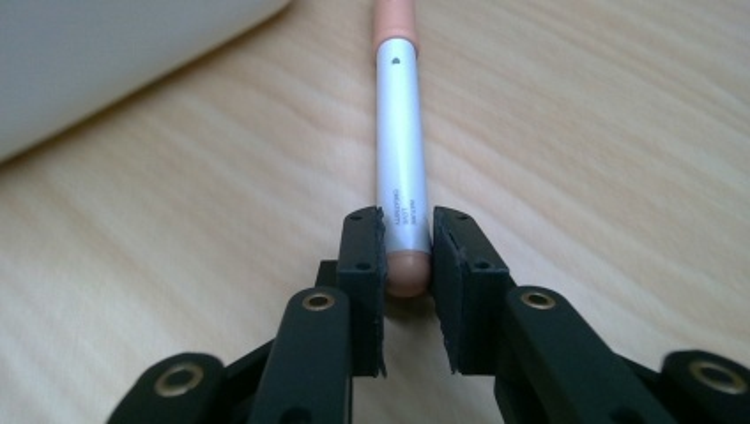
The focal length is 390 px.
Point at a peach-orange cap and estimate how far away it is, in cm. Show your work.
Position in the image: (395, 22)
Endpoints: (374, 28), (414, 28)
Size in pixels = 414 − 374 = 40 px
Actual size ≈ 1.5 cm
Depth = focal length × actual size / size in pixels = 390 × 1.5 / 40 = 14.6 cm
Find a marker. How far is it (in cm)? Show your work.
Position in the image: (402, 186)
Endpoints: (377, 149), (421, 146)
Size in pixels = √((421 − 377)² + (149 − 146)²) = 44 px
Actual size ≈ 1.2 cm
Depth = focal length × actual size / size in pixels = 390 × 1.2 / 44 = 10.6 cm
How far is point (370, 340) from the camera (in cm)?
7.1
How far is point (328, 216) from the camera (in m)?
0.120
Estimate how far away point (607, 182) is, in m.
0.134
